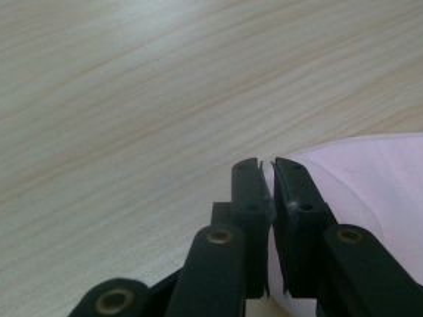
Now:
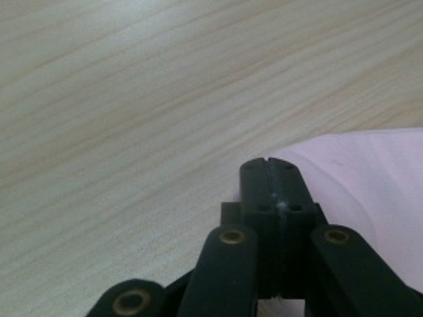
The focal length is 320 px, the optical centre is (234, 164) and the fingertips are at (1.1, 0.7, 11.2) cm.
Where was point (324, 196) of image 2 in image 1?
[332, 197]
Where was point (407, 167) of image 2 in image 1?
[414, 166]
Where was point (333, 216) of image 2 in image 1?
[341, 216]
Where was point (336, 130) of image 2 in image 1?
[349, 131]
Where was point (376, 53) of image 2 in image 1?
[388, 61]
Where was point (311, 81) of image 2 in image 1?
[327, 87]
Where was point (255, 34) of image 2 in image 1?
[276, 43]
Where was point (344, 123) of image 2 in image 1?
[355, 125]
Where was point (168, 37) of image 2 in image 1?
[197, 46]
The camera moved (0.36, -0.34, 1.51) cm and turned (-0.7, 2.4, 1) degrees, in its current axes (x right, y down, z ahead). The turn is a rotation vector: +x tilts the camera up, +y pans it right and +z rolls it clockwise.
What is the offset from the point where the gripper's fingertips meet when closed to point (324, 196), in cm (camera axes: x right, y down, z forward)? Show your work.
In image 1: (332, 197)
Lens distortion: small
Corrected for the turn = (332, 197) rotated by (0.7, -2.4, -1) degrees = (318, 191)
Shift in x = 318 - 324 = -6 px, too small to triangulate
Estimated depth ≈ 10.2 cm
Right of the camera = (x - centre x) * depth / focal length = (324 - 234) * 10.2 / 320 = 2.9 cm
Down from the camera = (y - centre y) * depth / focal length = (196 - 164) * 10.2 / 320 = 1.0 cm
From the fingertips = (right, down, depth) - fingertips = (2.9, 1.0, 10.2) - (1.1, 0.7, 11.2) = (1.8, 0.3, -1.0) cm
Would closing now pinch that exact spot? yes
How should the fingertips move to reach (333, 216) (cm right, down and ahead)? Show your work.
In image 1: (341, 216)
Lens distortion: small
Corrected for the turn = (341, 216) rotated by (0.7, -2.4, -1) degrees = (327, 210)
Shift in x = 327 - 333 = -6 px, too small to triangulate
Estimated depth ≈ 9.9 cm
Right of the camera = (x - centre x) * depth / focal length = (333 - 234) * 9.9 / 320 = 3.1 cm
Down from the camera = (y - centre y) * depth / focal length = (216 - 164) * 9.9 / 320 = 1.6 cm
From the fingertips = (right, down, depth) - fingertips = (3.1, 1.6, 9.9) - (1.1, 0.7, 11.2) = (2.0, 0.9, -1.3) cm
Would closing now pinch that exact spot? maybe
